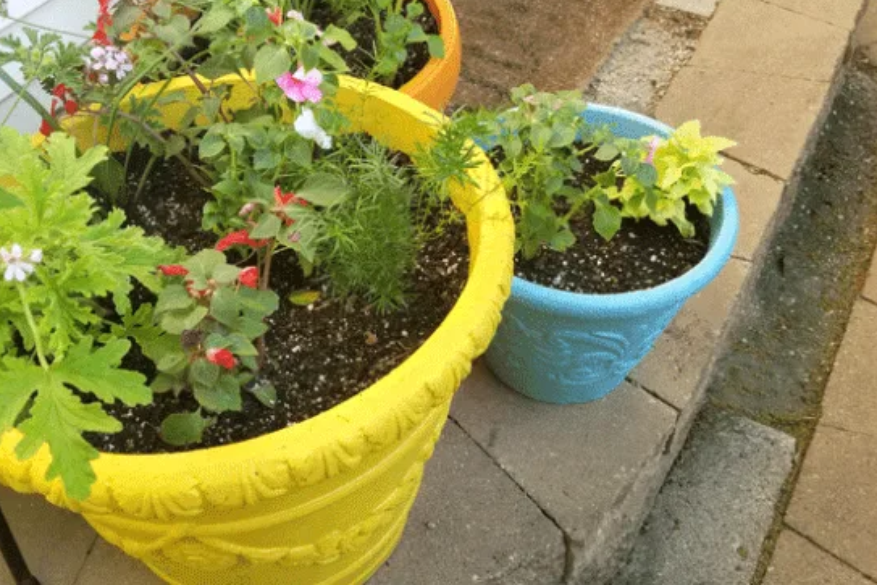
What does the concrete paver seen at (574, 458) measure across? Tell me briefly.

Around 0.17 m, I'd say.

Longest visible extent of the blue planter seen at (596, 322)? Tell me briefly.

Estimated 0.31 m.

Is the orange planter seen at (440, 8) or the scented geranium foliage seen at (13, 303) the nearer one? Tell me briefly.

That's the scented geranium foliage.

Could you work out the distance between the orange planter seen at (440, 8) and the concrete paver seen at (574, 458)? Tell me briefly.

The distance is about 0.59 m.

